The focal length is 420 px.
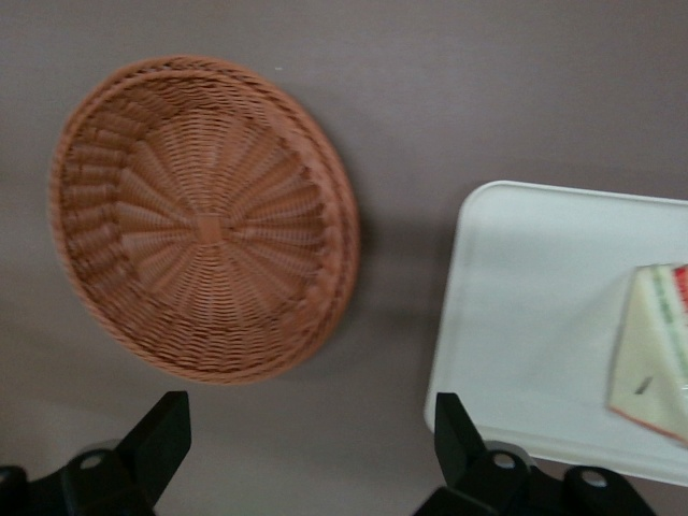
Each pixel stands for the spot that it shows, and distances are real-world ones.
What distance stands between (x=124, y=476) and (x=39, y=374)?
0.54 m

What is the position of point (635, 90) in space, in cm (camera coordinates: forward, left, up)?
(32.7, -22.8, 13.6)

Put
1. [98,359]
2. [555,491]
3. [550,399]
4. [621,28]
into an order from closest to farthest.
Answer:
[555,491]
[621,28]
[550,399]
[98,359]

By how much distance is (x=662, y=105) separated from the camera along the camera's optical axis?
32.6 centimetres

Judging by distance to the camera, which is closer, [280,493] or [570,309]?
[570,309]

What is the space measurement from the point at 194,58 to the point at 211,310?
0.776 feet

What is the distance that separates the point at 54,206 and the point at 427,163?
34.4 centimetres

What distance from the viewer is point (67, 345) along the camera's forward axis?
0.50m

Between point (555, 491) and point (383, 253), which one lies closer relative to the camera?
point (555, 491)

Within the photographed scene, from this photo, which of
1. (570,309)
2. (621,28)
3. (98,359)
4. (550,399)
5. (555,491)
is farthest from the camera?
(98,359)

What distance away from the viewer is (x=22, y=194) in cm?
45.0

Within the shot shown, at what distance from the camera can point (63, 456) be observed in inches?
21.42

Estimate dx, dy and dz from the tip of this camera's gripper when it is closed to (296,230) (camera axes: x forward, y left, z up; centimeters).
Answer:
(22.8, 3.5, 8.3)

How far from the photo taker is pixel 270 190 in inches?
15.23

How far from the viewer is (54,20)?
39.3 centimetres

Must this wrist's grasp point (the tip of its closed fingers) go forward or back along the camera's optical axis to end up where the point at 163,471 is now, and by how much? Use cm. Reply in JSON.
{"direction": "back", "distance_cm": 3.7}

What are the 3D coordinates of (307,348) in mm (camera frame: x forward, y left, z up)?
(377, 35, -77)

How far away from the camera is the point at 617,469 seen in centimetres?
41.3

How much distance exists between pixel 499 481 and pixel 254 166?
1.117ft

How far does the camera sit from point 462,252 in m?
0.38

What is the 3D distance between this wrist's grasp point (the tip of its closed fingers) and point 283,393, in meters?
0.32

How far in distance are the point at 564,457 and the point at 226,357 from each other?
35.6 cm

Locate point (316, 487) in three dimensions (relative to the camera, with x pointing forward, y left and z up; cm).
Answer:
(48.6, 3.6, -26.2)

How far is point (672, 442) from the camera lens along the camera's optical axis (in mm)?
396

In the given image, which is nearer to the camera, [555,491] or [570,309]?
[555,491]

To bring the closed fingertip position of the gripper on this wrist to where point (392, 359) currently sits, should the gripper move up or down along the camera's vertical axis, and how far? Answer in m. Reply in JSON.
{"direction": "down", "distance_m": 0.046}

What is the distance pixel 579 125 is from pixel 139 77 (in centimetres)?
36.1
